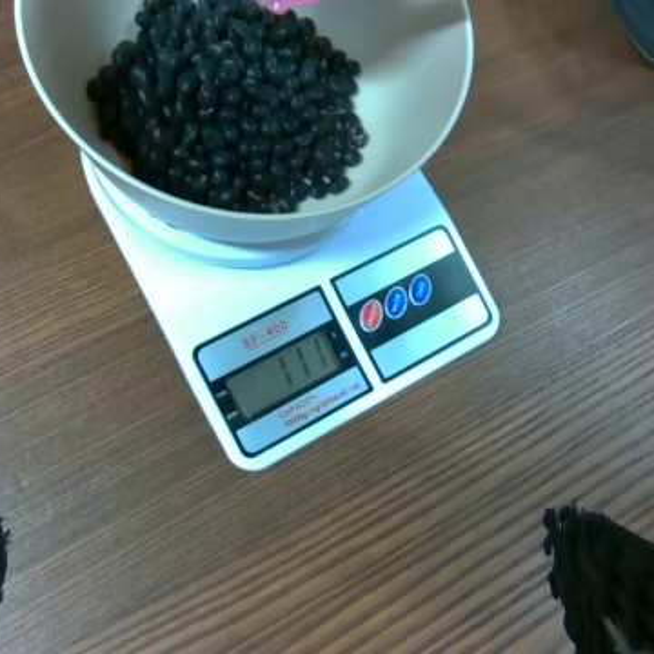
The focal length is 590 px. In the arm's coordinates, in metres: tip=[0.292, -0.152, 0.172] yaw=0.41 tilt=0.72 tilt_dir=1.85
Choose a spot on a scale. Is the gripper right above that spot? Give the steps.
Scale: pixel (313, 320)
Spot straight below the gripper: (242, 501)
Offset right in the picture: about 0.029 m
Offset up in the picture: about 0.082 m
Picture right, in the arm's axes = (cos(yaw), sin(yaw)) = (cos(0.41), sin(0.41)) = (0.917, 0.399)
Picture up, in the arm's axes = (-sin(yaw), cos(yaw)) = (-0.399, 0.917)
Move = offset right * picture right + offset up * picture up = 0.029 * (0.917, 0.399) + 0.082 * (-0.399, 0.917) = (-0.006, 0.087) m
Goal = tip + move = (0.292, -0.152) + (-0.006, 0.087) = (0.286, -0.065) m
Length of the move = sqrt((-0.006)^2 + 0.087^2) = 0.087 m
Lined up (within 0.02 m)? 0.087 >= 0.02, so no
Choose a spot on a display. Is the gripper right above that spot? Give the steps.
Display: pixel (304, 362)
Spot straight below the gripper: (242, 501)
Offset right in the picture: about 0.026 m
Offset up in the picture: about 0.063 m
Picture right, in the arm's axes = (cos(yaw), sin(yaw)) = (cos(0.41), sin(0.41)) = (0.917, 0.399)
Picture up, in the arm's axes = (-sin(yaw), cos(yaw)) = (-0.399, 0.917)
Move = offset right * picture right + offset up * picture up = 0.026 * (0.917, 0.399) + 0.063 * (-0.399, 0.917) = (-0.001, 0.068) m
Goal = tip + move = (0.292, -0.152) + (-0.001, 0.068) = (0.291, -0.084) m
Length of the move = sqrt((-0.001)^2 + 0.068^2) = 0.068 m
Lined up (within 0.02 m)? 0.068 >= 0.02, so no
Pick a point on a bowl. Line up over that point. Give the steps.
Bowl: pixel (406, 37)
Spot straight below the gripper: (242, 501)
Offset right in the picture: about 0.063 m
Offset up in the picture: about 0.202 m
Picture right, in the arm's axes = (cos(yaw), sin(yaw)) = (cos(0.41), sin(0.41)) = (0.917, 0.399)
Picture up, in the arm's axes = (-sin(yaw), cos(yaw)) = (-0.399, 0.917)
Move = offset right * picture right + offset up * picture up = 0.063 * (0.917, 0.399) + 0.202 * (-0.399, 0.917) = (-0.023, 0.210) m
Goal = tip + move = (0.292, -0.152) + (-0.023, 0.210) = (0.269, 0.058) m
Length of the move = sqrt((-0.023)^2 + 0.210^2) = 0.211 m
Lined up already (within 0.02 m)? 0.211 >= 0.02, so no
